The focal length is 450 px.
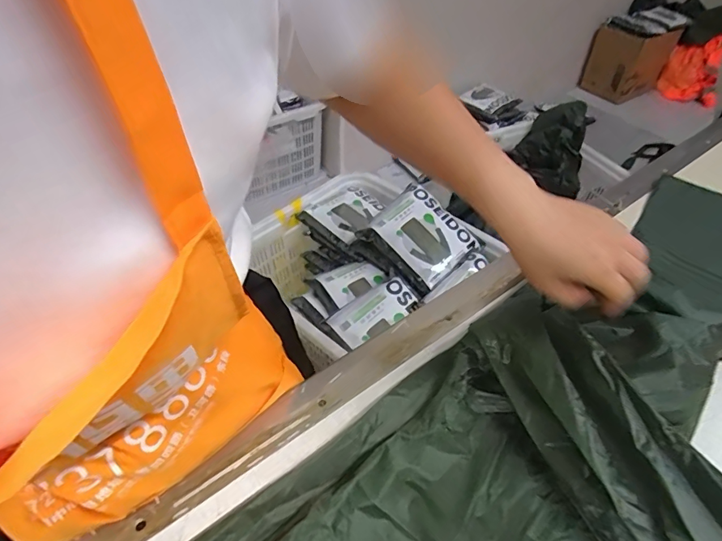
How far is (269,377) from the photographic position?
0.435 m

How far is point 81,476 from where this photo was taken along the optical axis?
0.320 metres

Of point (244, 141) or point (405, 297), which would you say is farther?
point (405, 297)

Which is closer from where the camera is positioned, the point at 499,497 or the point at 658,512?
the point at 658,512

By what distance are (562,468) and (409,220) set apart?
0.837 meters

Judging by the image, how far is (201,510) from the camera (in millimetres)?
398

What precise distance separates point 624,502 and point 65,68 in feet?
1.352

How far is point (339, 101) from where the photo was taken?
0.412 m

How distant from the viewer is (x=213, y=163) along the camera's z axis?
208 mm

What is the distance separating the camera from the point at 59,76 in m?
0.145

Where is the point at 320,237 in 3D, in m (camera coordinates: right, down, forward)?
(-0.117, -0.098, 1.346)

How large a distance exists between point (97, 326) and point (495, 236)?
44.22 inches

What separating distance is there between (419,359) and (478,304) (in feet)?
0.330

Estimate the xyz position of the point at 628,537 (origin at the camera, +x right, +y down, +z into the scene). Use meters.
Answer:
(0.196, 0.196, 0.317)

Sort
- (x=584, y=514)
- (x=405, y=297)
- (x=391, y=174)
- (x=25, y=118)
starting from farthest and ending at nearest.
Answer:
(x=391, y=174) > (x=405, y=297) > (x=584, y=514) > (x=25, y=118)

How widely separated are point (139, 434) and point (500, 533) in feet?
0.911

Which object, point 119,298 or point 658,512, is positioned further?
point 658,512

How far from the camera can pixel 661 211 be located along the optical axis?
820 millimetres

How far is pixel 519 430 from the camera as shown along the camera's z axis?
405 millimetres

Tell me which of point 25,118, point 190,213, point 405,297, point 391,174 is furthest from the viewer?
point 391,174

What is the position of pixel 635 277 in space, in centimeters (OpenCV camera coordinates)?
(21.8, 0.6, 34.4)

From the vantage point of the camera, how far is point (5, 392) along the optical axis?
0.668ft
